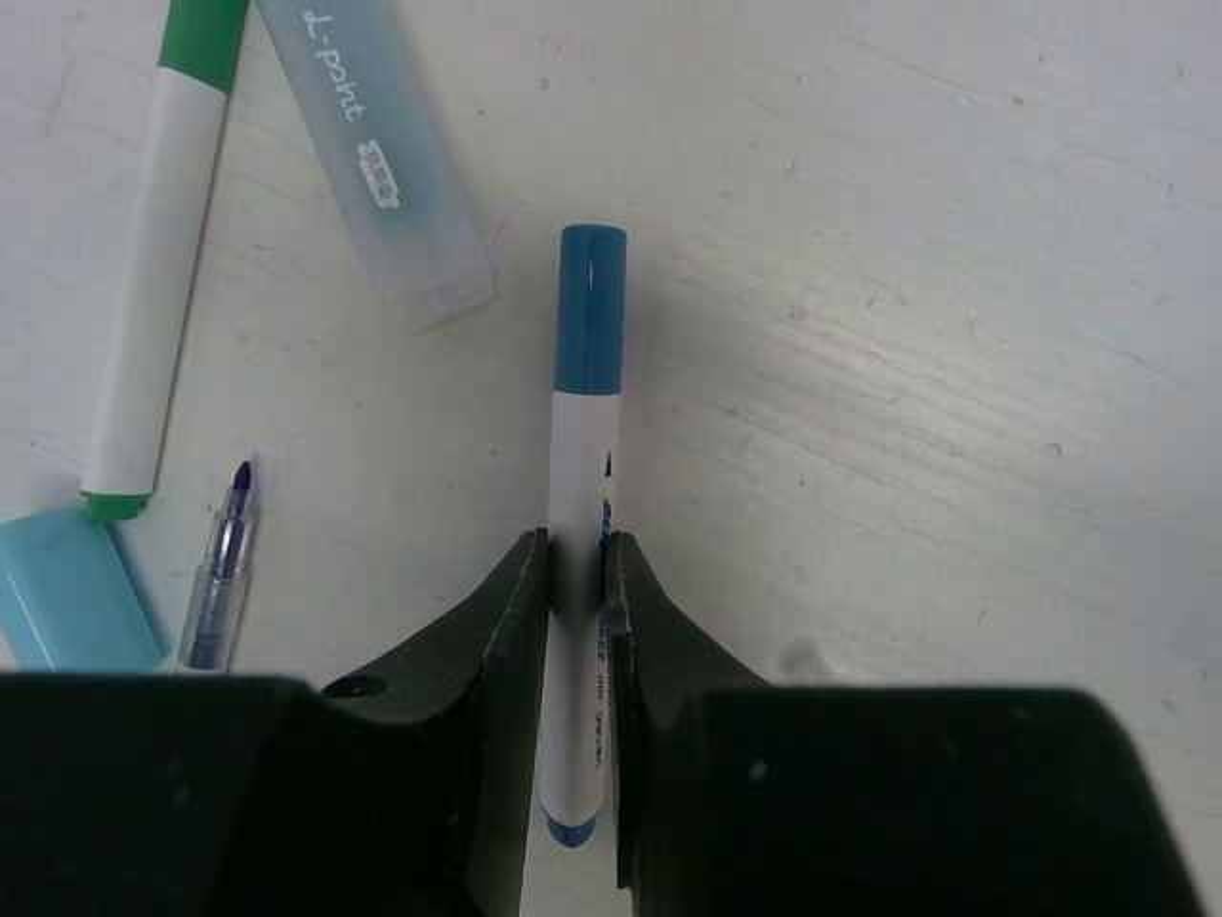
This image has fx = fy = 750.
Prompt: Compute the real length of the blue cap @ [592, 249].
Response: ~1.2 inches

Prompt: The blue cap @ [592, 249] less wide than 0.9 inches?
Response: Yes

Prompt: If I'm looking through this camera, how far away is the blue cap @ [592, 249]?
Response: ~5.2 inches

